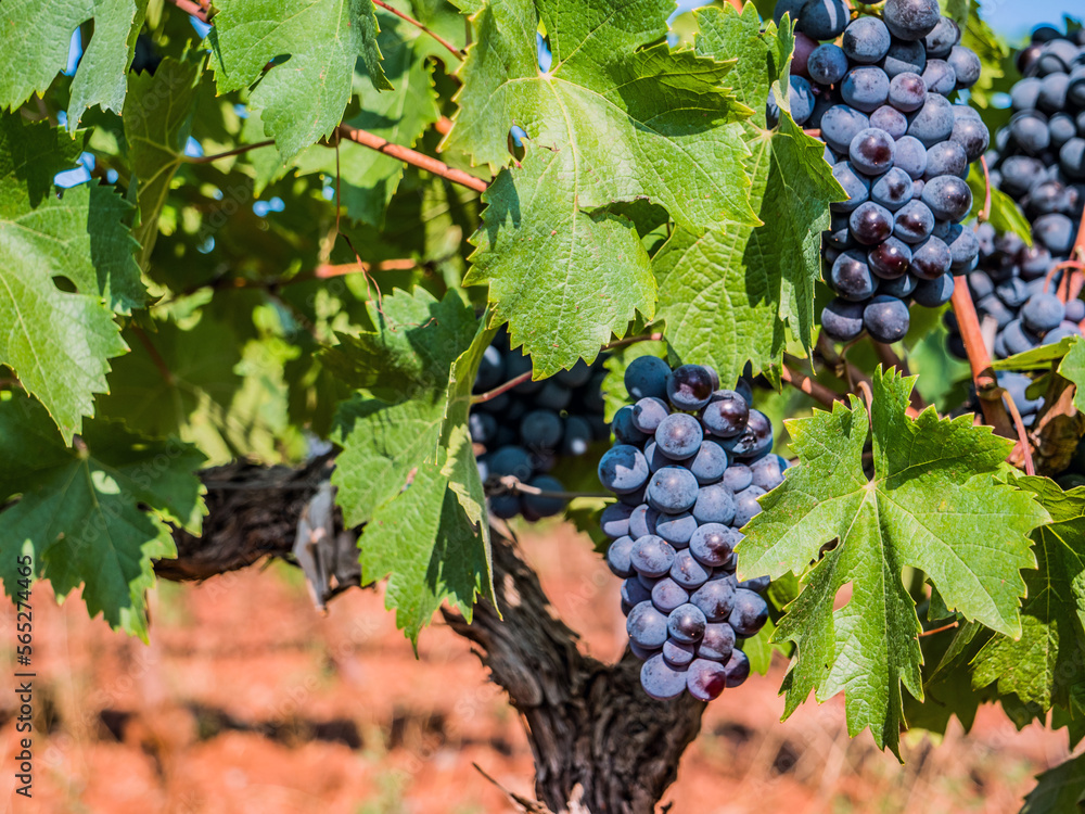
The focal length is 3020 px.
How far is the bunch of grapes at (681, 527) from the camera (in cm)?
110.9
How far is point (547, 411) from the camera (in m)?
1.248
